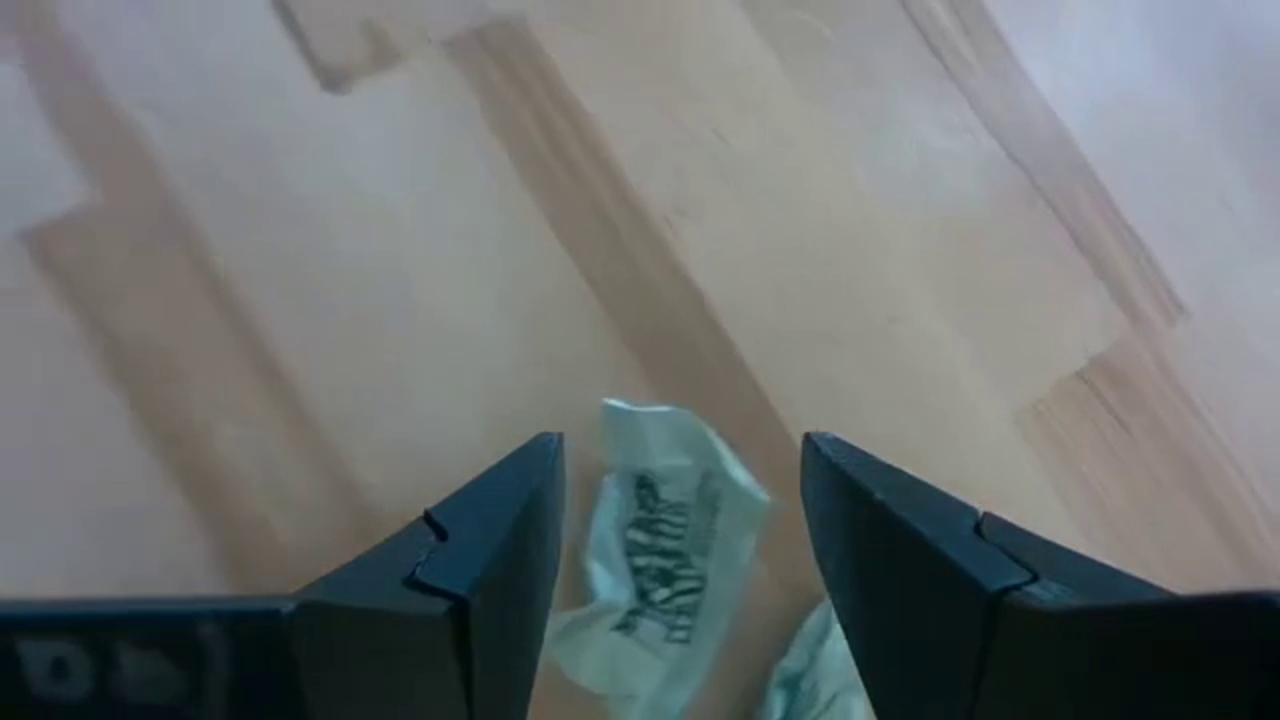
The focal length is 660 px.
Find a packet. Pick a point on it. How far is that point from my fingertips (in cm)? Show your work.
Where the fingertips would meet: pixel (698, 469), depth ≈ 10.9 cm
Packet: pixel (651, 541), depth ≈ 11.7 cm
Forward = object depth - fingertip depth = 11.7 - 10.9 = 0.8 cm
Right of the fingertips ≈ -0.8 cm
Down from the fingertips ≈ 1.4 cm
Distance = √(forward² + right² + down²) = √(0.8² + (-0.8)² + 1.4²) = 1.8 cm
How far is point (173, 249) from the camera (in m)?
0.116
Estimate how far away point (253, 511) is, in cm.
11.1
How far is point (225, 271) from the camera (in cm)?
11.7
